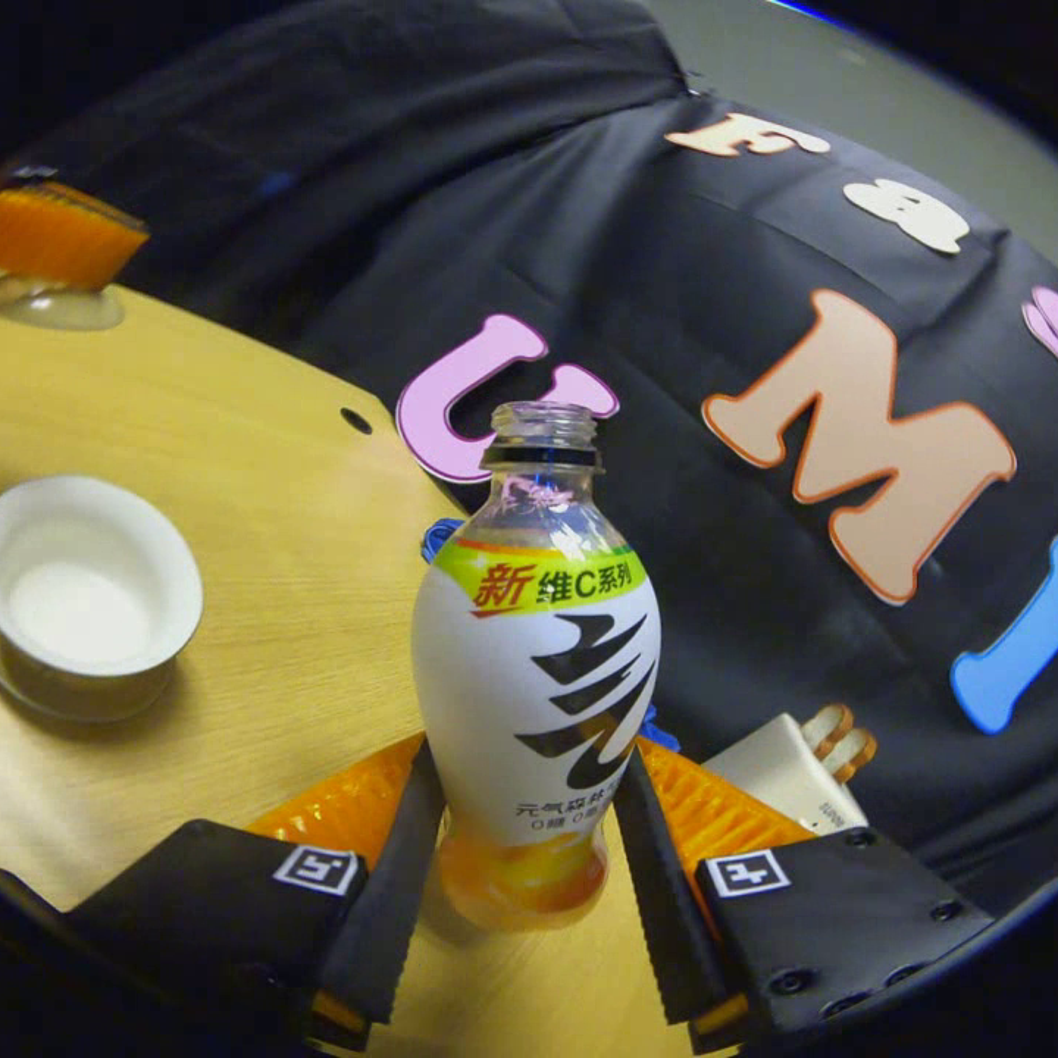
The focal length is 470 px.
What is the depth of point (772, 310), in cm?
53.3
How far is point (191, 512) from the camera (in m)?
0.285
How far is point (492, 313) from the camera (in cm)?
73.0
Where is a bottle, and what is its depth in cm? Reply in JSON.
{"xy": [540, 612], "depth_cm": 8.9}
